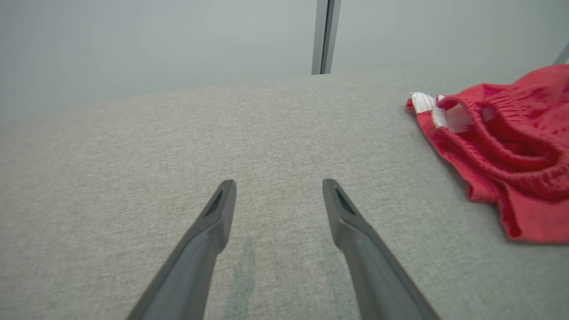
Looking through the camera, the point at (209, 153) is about 198 millimeters away.
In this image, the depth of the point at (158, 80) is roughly 563 millimeters.
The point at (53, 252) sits 132 millimeters from the camera.
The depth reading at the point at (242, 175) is 176 millimeters.
